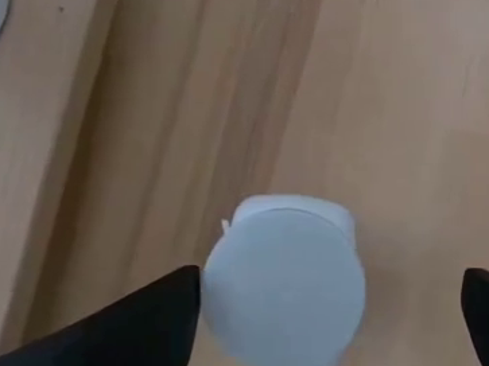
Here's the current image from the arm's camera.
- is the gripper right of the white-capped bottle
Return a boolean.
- True
